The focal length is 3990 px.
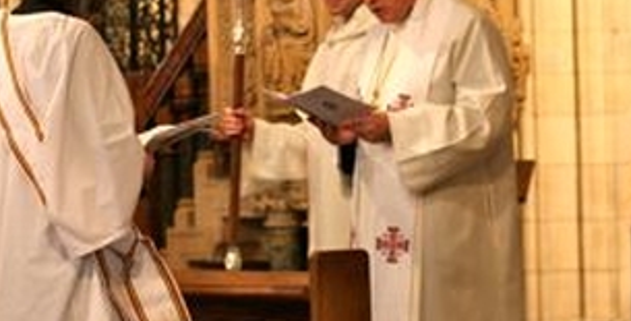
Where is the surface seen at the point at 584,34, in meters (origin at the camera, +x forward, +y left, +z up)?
(18.28, -1.23, 0.58)

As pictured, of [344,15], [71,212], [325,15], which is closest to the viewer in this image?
[71,212]

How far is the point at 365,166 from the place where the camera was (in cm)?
1074

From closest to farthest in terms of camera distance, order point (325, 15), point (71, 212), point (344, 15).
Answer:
1. point (71, 212)
2. point (344, 15)
3. point (325, 15)

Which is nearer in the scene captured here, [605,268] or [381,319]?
[381,319]

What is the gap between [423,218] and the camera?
10.6 meters

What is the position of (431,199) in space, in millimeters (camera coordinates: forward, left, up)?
(10569, -306, -104)

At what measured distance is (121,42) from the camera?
2503 centimetres

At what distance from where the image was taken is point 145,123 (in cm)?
1876

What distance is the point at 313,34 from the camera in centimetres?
1620

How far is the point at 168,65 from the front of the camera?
18600 mm

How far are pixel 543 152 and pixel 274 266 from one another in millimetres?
2138

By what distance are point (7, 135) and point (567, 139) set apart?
9099 mm

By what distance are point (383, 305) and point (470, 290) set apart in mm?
239

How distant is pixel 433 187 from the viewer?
10511 mm

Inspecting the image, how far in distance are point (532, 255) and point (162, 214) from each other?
277 centimetres

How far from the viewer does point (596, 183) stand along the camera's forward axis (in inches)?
724

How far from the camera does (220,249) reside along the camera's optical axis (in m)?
17.6

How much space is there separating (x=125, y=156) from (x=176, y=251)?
8.61 meters

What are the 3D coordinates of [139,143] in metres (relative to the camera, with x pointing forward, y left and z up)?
(9.45, 0.42, 0.04)

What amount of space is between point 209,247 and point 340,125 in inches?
294

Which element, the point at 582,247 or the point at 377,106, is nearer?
the point at 377,106

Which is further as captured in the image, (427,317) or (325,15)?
(325,15)
